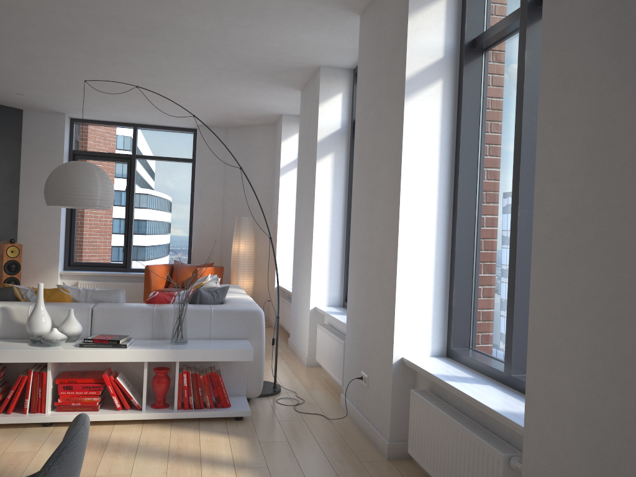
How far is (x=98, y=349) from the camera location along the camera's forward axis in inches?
140

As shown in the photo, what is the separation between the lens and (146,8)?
14.0 ft

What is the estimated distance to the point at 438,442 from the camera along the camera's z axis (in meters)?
2.72

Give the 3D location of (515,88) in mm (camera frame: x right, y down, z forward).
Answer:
(1058, -802, 2945)

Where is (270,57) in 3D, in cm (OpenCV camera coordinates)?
(-46, -174, 530)

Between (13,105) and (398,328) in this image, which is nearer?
(398,328)

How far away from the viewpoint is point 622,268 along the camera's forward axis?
5.13 ft

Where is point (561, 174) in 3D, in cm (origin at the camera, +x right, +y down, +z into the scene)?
(81, -21, 184)

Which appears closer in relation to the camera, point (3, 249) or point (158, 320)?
point (158, 320)

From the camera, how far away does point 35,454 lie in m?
3.08

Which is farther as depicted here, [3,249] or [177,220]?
[177,220]

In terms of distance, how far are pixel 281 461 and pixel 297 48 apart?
139 inches

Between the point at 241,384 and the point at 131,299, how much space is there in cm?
509

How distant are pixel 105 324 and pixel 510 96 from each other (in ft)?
9.99

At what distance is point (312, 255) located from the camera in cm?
549

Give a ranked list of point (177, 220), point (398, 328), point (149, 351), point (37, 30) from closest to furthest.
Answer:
point (398, 328), point (149, 351), point (37, 30), point (177, 220)

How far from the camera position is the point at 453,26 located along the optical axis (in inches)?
130

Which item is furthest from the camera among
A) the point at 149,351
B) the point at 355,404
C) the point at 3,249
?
the point at 3,249

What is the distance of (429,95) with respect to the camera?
3.28m

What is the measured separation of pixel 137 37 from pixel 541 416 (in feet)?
14.9

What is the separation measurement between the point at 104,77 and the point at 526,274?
17.6 feet

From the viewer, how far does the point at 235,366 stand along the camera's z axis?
13.4 ft

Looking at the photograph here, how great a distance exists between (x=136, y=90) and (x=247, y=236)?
2.48 m
